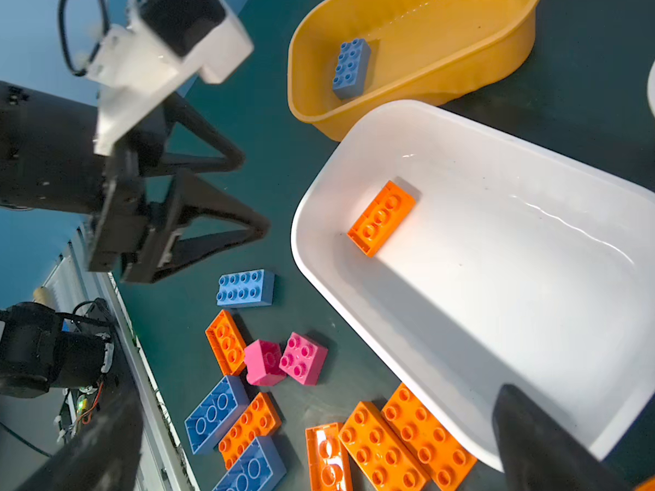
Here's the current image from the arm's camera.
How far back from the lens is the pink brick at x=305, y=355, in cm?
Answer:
It's roughly 32.5 cm from the lens.
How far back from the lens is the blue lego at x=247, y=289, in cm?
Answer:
It's roughly 39.6 cm from the lens.
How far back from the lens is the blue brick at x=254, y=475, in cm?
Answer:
It's roughly 30.7 cm from the lens.
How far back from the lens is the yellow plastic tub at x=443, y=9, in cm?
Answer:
It's roughly 40.8 cm from the lens.
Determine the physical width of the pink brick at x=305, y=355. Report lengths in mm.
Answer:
It measures about 36 mm.
